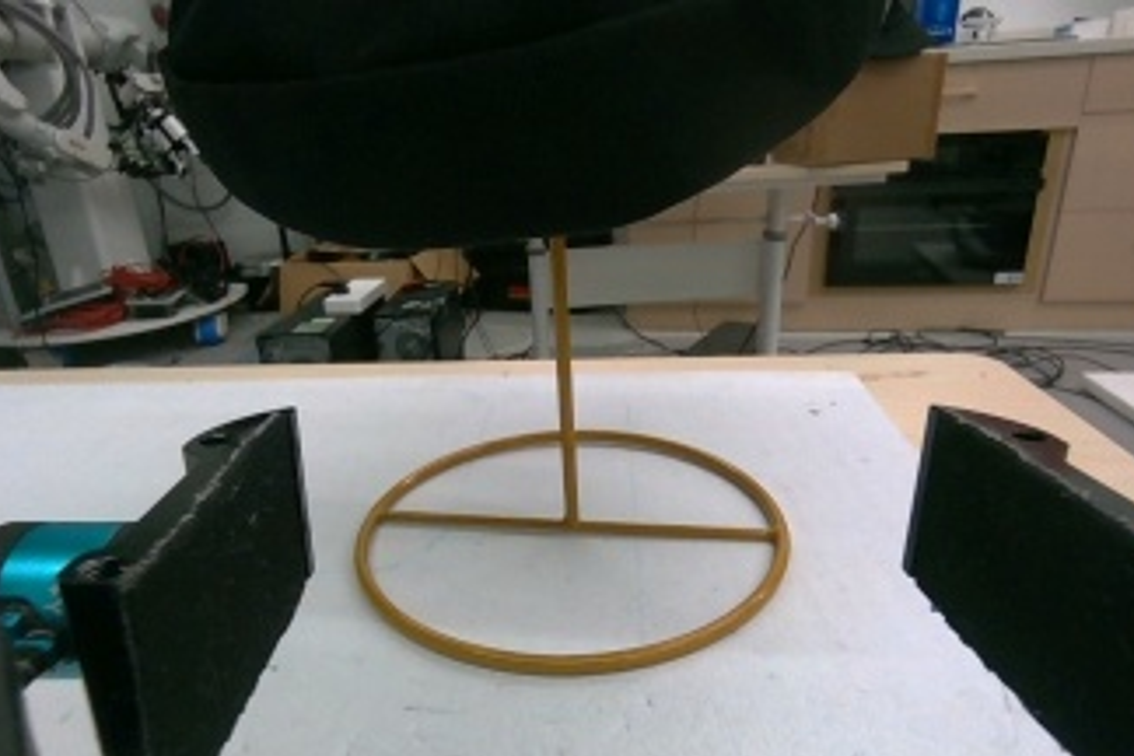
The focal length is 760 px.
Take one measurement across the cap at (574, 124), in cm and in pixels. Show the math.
Real size ≈ 13.7 cm
Edge pixels: (187, 124), (806, 124)
Size in pixels = 806 − 187 = 619 px
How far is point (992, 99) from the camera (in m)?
2.188
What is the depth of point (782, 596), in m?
0.240
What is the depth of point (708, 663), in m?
0.214
